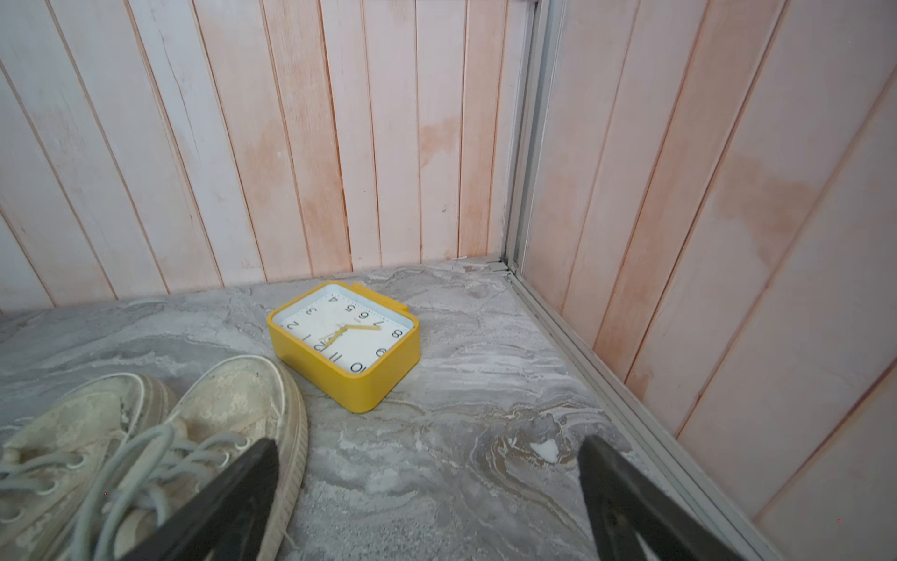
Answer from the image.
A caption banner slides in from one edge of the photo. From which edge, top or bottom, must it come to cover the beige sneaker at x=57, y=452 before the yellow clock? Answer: bottom
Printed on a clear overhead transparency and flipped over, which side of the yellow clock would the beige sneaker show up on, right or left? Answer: right
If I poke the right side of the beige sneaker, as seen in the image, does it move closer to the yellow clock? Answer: no
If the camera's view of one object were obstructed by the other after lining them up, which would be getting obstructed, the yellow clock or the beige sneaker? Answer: the yellow clock
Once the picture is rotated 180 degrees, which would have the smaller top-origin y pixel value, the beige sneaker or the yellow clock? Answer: the beige sneaker
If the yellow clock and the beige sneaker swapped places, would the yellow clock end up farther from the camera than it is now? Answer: no
